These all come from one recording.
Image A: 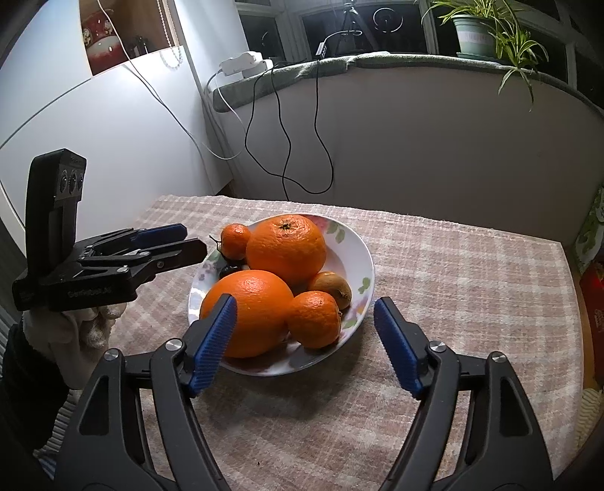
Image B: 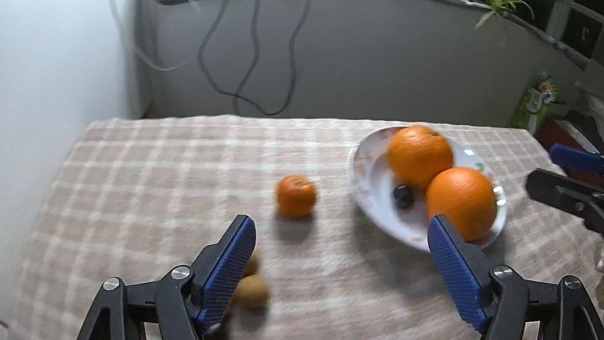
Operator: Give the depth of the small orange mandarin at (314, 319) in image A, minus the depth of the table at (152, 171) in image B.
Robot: -106 millimetres.
